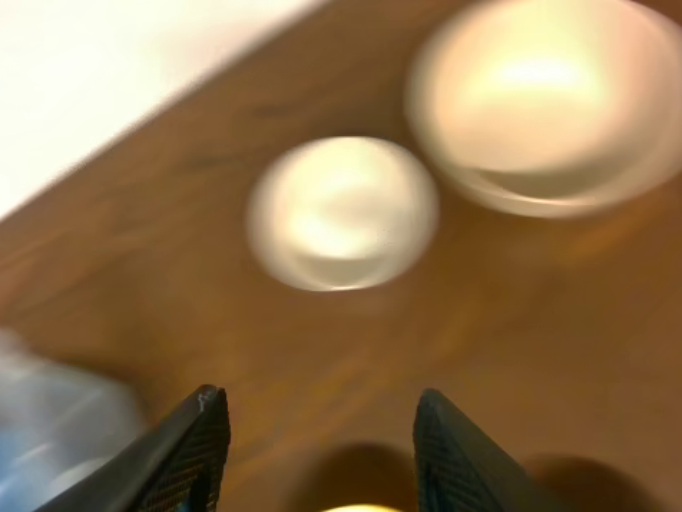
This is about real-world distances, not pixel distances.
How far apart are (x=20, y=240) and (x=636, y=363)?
1.723 feet

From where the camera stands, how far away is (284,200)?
0.38 meters

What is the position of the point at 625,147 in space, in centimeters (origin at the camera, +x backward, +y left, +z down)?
(-34.2, -20.4, -7.8)

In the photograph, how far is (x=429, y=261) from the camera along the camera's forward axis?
1.156 feet

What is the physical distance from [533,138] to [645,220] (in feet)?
0.32

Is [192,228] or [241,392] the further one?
[192,228]

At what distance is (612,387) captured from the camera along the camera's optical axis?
30.5cm

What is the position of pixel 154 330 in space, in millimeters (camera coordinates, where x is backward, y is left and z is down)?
(-379, 156, 62)

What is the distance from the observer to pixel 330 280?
0.36 metres

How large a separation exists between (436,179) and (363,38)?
161 mm

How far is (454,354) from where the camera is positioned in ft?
1.08

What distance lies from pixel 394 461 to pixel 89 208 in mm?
351

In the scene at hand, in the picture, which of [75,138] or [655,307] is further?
[75,138]

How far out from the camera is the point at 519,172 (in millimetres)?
359

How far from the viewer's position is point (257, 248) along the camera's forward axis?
383 millimetres

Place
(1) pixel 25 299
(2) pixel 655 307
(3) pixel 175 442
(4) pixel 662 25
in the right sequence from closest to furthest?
(3) pixel 175 442 → (2) pixel 655 307 → (4) pixel 662 25 → (1) pixel 25 299

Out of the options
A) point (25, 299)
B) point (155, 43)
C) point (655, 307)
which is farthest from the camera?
point (25, 299)

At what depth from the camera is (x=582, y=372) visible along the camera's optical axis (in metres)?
0.31

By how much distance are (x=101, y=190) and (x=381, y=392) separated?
1.056 ft

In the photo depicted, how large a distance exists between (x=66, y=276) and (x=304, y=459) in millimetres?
273

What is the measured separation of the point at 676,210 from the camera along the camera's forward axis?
33.0 cm

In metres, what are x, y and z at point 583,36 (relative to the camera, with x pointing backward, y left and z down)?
(-0.360, -0.184, -0.166)

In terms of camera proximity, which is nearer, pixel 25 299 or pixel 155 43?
pixel 155 43
